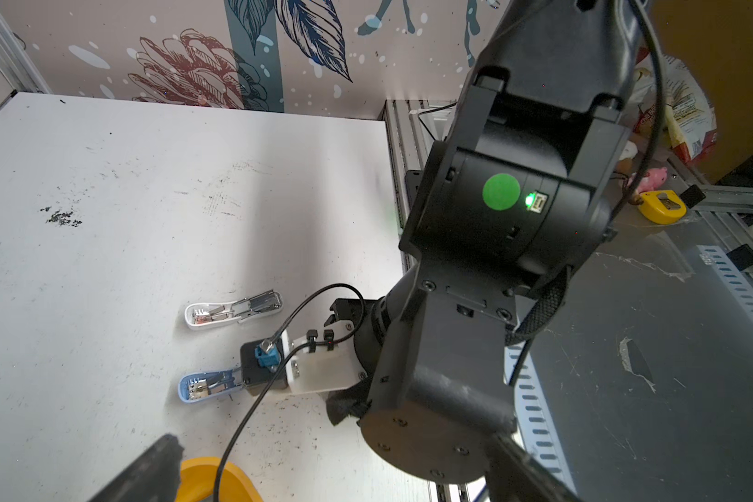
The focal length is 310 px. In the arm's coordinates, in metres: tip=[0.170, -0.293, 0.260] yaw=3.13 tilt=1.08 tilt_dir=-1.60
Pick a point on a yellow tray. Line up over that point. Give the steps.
Yellow tray: pixel (240, 499)
Spot straight below the gripper: (321, 486)
Error right in the picture ≈ -0.068 m
Error up in the picture ≈ -0.010 m
Picture right, in the arm's axes = (cos(yaw), sin(yaw)) = (cos(3.13), sin(3.13)) = (-1.000, 0.012)
Picture up, in the arm's axes = (-sin(yaw), cos(yaw)) = (-0.012, -1.000)
Move = error right × picture right + error up × picture up = -0.068 × (-1.000, 0.012) + (-0.010) × (-0.012, -1.000) = (0.068, 0.009) m
Goal = tip + move = (0.170, -0.293) + (0.068, 0.009) = (0.238, -0.284) m
Distance to move = √(0.068² + 0.009²) = 0.069 m
Lined up to begin with (within 0.02 m)? 0.069 ≥ 0.02, so no
